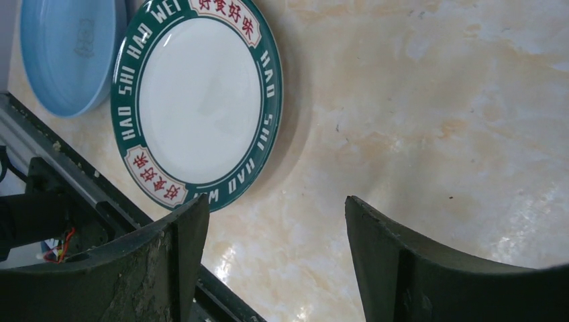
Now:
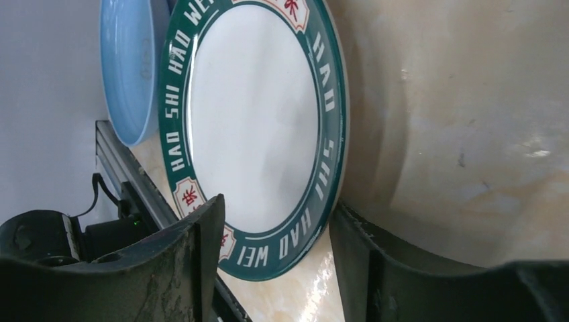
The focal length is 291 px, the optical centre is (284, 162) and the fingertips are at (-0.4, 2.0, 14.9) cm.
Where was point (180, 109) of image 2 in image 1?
[134, 87]
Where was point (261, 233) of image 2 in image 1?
[211, 182]
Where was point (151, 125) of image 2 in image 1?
[100, 98]
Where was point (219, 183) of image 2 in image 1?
[171, 149]
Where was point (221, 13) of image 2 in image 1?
[186, 19]
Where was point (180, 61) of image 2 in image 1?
[139, 48]
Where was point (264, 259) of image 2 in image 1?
[215, 198]
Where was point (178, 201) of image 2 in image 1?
[129, 164]
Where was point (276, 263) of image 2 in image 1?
[227, 197]
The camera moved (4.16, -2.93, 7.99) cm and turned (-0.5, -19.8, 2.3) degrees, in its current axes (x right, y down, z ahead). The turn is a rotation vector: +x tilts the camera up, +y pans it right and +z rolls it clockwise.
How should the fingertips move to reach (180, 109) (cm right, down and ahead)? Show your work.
Same point in image 1: (134, 87)
Lens distortion: small
With the camera's turn undone = (134, 87) rotated by (0.5, 19.8, -2.3) degrees = (243, 96)
Parallax in x = 243 - 180 = 63 px
Pixels from centre = 243 - 284 = -41 px
Depth = (focal length * move right - pixels from centre * move ahead) / parallax = (291 * 4.16 - (-41) * 7.99) / 63 = (1210.56 - (-327.59)) / 63 = 1538.15 / 63 = 24.4 cm
Right of the camera = (x - centre x) * depth / focal length = (180 - 284) * 24.4 / 291 = -8.7 cm
Down from the camera = (y - centre y) * depth / focal length = (109 - 162) * 24.4 / 291 = -4.4 cm
From the fingertips = (right, down, depth) - fingertips = (-8.7, -4.4, 24.4) - (-0.4, 2.0, 14.9) = (-8.3, -6.4, 9.5) cm
Would the fingertips close on that exact spot? no
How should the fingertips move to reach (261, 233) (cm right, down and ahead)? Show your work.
Same point in image 1: (211, 182)
Lens distortion: small
With the camera's turn undone = (211, 182) rotated by (0.5, 19.8, -2.3) degrees = (314, 180)
Parallax in x = 314 - 261 = 53 px
Pixels from centre = 314 - 284 = 30 px
Depth = (focal length * move right - pixels from centre * move ahead) / parallax = (291 * 4.16 - 30 * 7.99) / 53 = (1210.56 - 239.7) / 53 = 970.86 / 53 = 18.3 cm
Right of the camera = (x - centre x) * depth / focal length = (261 - 284) * 18.3 / 291 = -1.4 cm
Down from the camera = (y - centre y) * depth / focal length = (233 - 162) * 18.3 / 291 = 4.5 cm
From the fingertips = (right, down, depth) - fingertips = (-1.4, 4.5, 18.3) - (-0.4, 2.0, 14.9) = (-1.0, 2.5, 3.4) cm
Would the fingertips close on that exact spot? no
